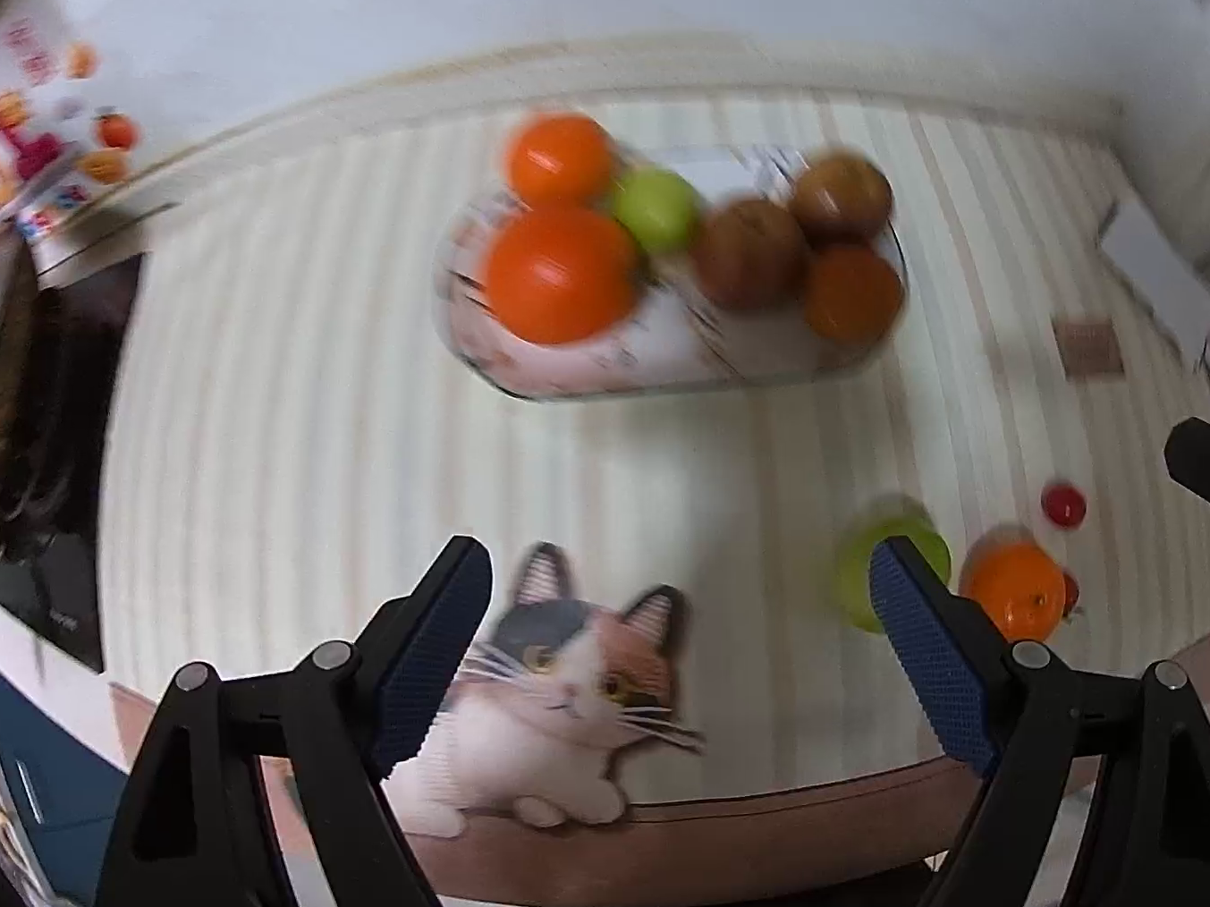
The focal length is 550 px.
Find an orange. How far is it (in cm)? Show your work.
Position in the image: (562, 265)
Edge pixels: (485, 275), (634, 275)
Apparent size = 634 − 485 = 149 px
Physical size ≈ 7.4 cm
Depth = focal length × physical size / apparent size = 550 × 7.4 / 149 = 27.3 cm
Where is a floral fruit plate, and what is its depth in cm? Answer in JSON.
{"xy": [675, 342], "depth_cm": 31.0}
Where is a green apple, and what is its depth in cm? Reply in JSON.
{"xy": [655, 204], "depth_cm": 27.9}
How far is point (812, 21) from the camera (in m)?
0.335
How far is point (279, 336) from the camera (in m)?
0.315
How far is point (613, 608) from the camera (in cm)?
27.0
